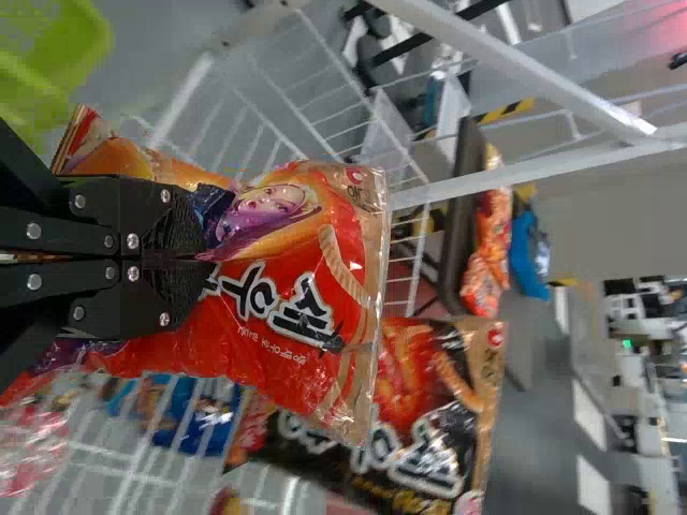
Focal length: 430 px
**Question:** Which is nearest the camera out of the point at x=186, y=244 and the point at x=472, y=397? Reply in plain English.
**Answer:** Looking at the point at x=186, y=244 and the point at x=472, y=397, what sits nearer the lens is the point at x=186, y=244.

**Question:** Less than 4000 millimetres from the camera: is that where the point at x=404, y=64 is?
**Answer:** Yes

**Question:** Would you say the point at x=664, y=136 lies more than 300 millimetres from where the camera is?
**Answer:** Yes

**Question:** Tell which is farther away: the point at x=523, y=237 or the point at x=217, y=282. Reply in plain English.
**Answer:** Measured from the camera, the farther of the point at x=523, y=237 and the point at x=217, y=282 is the point at x=523, y=237.

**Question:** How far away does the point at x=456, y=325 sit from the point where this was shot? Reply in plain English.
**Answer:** Looking through the camera, the point at x=456, y=325 is about 334 millimetres away.

